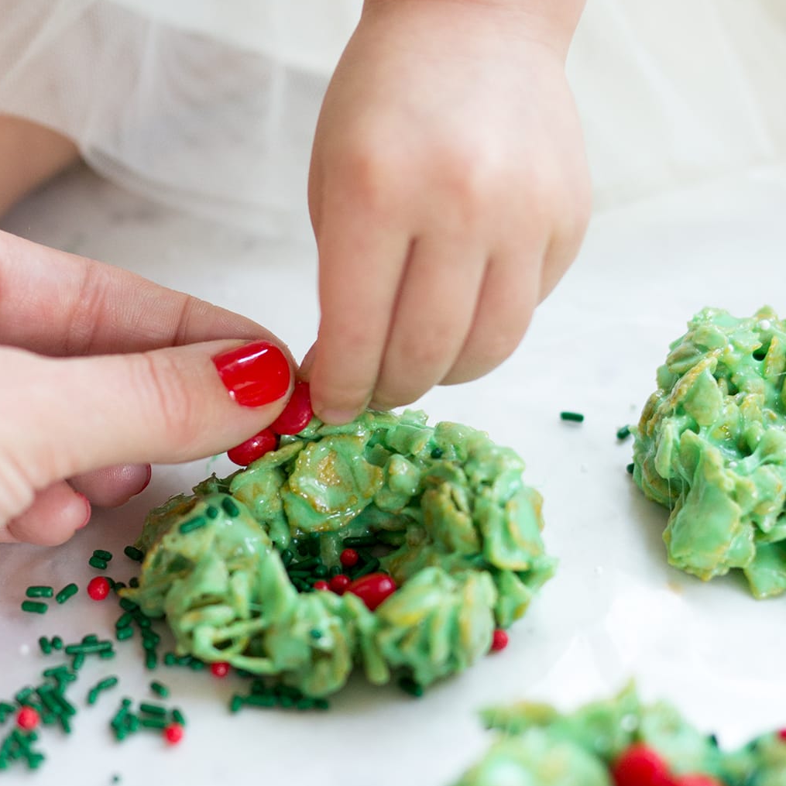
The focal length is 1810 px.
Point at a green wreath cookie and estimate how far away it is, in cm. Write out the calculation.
Pixel: (364, 519)
Edge pixels: (139, 586), (540, 523)
Span in the image = √((540 - 139)² + (586 - 523)²) = 406 px
Actual span ≈ 7.8 cm
Distance from the camera = focal length · actual span / span in the image = 1810 · 7.8 / 406 = 34.8 cm
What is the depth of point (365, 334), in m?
0.341
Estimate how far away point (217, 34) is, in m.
0.440
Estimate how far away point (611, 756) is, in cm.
30.6
